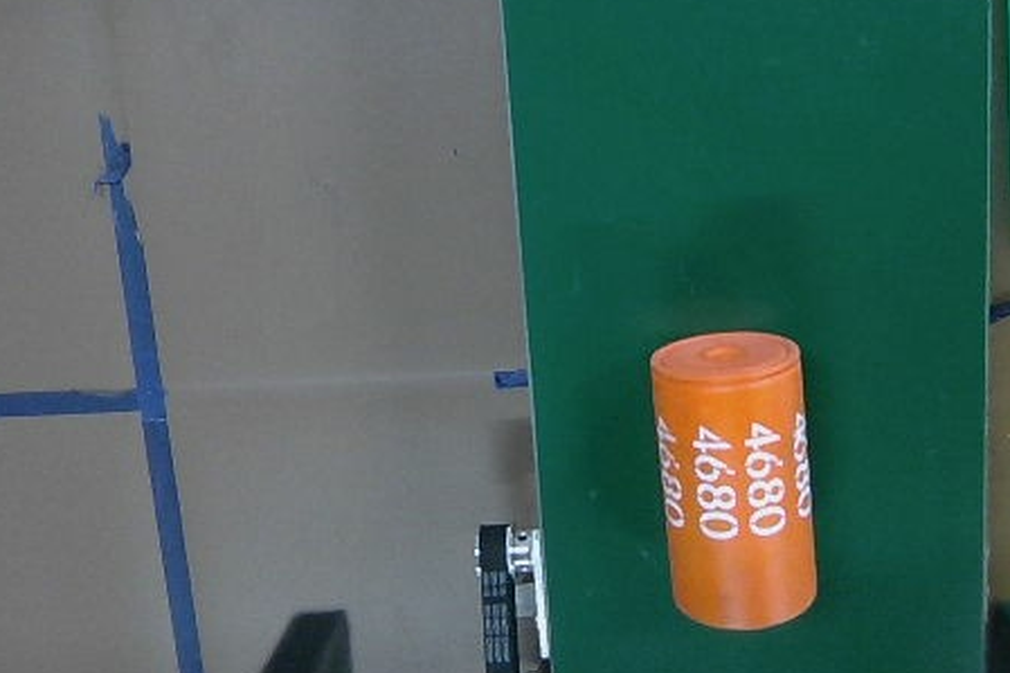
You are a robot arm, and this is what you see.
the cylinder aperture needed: 0.046 meters
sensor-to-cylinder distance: 0.297 meters
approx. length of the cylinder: 0.090 meters
